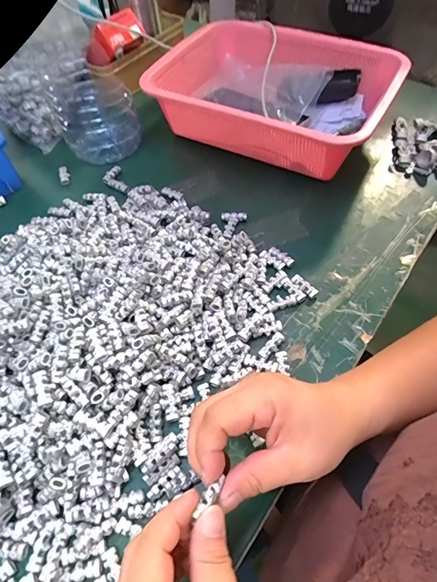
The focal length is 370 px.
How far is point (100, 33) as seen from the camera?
518mm

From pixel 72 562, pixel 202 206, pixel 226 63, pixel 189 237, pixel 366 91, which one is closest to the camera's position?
pixel 72 562

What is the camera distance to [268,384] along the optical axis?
22.6 centimetres

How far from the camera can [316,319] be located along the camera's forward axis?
1.194 ft

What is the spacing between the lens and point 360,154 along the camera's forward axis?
0.501m

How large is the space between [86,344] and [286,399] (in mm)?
176

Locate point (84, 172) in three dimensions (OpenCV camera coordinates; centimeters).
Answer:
(-18.2, -16.1, 50.8)

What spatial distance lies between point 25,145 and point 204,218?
0.312m

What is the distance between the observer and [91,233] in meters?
0.417

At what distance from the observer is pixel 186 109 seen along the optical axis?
18.54 inches

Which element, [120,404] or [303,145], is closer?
[120,404]

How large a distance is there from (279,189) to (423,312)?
989 millimetres

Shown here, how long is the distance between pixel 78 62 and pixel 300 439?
0.574 meters

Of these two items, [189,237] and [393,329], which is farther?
[393,329]

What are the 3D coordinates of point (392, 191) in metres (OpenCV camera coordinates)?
(0.215, -0.122, 0.463)

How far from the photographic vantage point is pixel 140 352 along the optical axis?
30.7 cm

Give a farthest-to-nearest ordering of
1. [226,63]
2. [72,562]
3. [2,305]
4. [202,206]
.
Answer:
[226,63], [202,206], [2,305], [72,562]

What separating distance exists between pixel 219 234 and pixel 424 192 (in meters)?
0.258

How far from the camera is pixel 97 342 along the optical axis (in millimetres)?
309

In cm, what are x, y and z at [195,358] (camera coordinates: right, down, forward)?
(-2.1, 6.1, 33.8)

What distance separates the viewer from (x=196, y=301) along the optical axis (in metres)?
0.349

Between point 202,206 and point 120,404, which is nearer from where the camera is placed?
point 120,404

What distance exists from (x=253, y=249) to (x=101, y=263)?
16.1 centimetres
